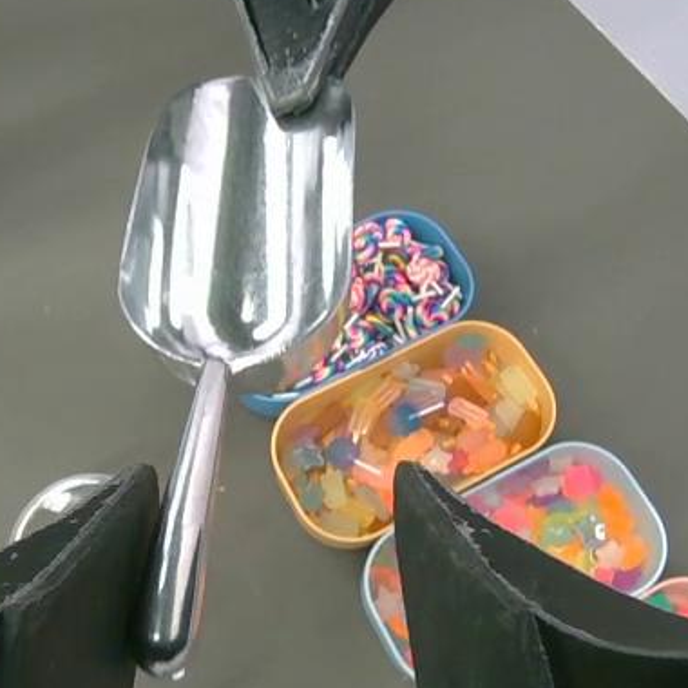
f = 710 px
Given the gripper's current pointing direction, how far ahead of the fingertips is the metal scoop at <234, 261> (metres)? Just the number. 0.062
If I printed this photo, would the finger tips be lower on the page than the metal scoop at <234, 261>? yes
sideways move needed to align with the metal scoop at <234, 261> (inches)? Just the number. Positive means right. -0.4
